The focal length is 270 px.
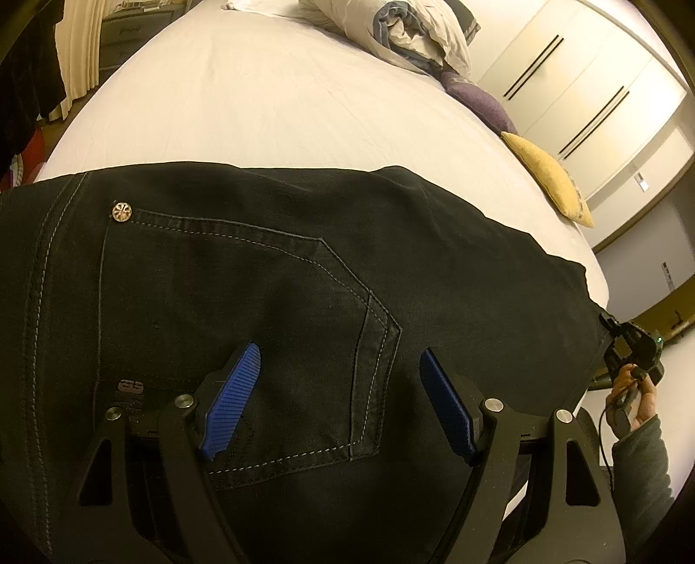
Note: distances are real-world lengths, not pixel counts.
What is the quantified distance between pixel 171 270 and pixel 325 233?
0.318 ft

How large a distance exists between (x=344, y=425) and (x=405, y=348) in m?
0.06

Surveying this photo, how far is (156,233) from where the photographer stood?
11.8 centimetres

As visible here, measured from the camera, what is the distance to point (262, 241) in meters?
0.15

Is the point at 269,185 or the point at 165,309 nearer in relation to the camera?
the point at 165,309

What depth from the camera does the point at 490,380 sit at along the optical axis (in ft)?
0.56

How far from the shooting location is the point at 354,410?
129mm

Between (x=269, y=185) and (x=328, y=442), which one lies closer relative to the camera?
(x=328, y=442)

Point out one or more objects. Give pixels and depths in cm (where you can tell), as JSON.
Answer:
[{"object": "white bed", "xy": [269, 96]}, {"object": "purple cushion", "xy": [478, 104], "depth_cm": 79.2}, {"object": "rumpled duvet", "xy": [412, 31]}, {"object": "yellow cushion", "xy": [547, 178], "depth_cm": 66.7}]

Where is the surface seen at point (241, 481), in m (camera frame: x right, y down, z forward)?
(-0.046, 0.092, 0.091)

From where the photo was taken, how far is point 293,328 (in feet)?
0.45

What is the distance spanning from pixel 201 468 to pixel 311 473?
7.6cm

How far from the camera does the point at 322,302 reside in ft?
0.48

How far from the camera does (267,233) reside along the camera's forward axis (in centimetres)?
15.1

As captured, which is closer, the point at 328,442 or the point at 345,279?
the point at 328,442

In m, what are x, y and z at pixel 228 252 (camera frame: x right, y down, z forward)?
(-0.062, -0.017, 0.136)

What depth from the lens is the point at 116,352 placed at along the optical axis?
0.09 meters

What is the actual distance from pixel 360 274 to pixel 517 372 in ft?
0.53
